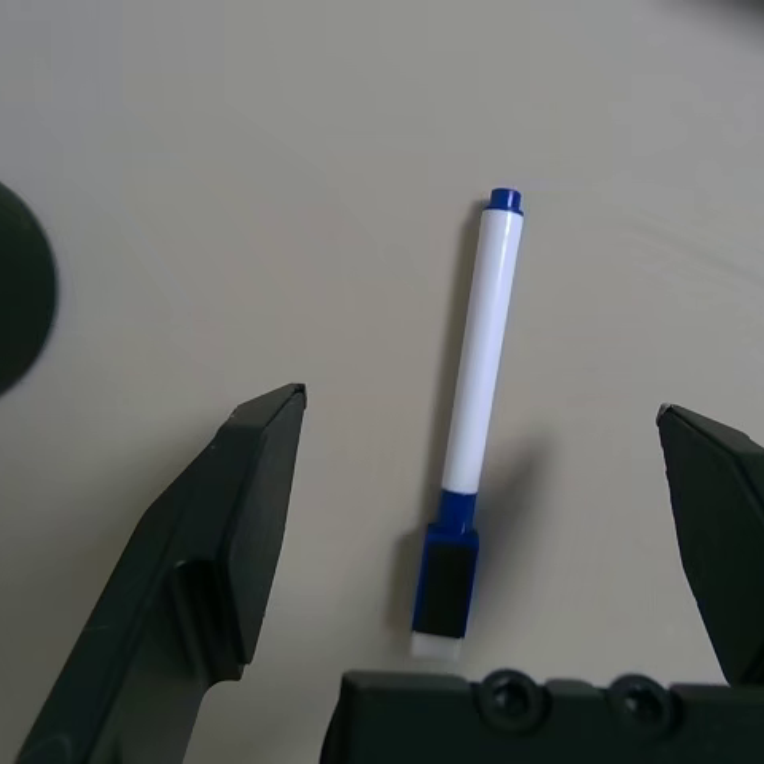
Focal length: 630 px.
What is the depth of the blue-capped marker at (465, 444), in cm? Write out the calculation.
Physical span: about 12.2 cm
Endpoints: (434, 657), (503, 188)
Span in the image = sqrt((503 - 434)^2 + (657 - 188)^2) = 474 px
Distance = focal length * physical span / span in the image = 630 * 12.2 / 474 = 16.2 cm
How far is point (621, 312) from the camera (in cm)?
16.0
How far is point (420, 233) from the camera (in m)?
0.16
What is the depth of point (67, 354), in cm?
16.0
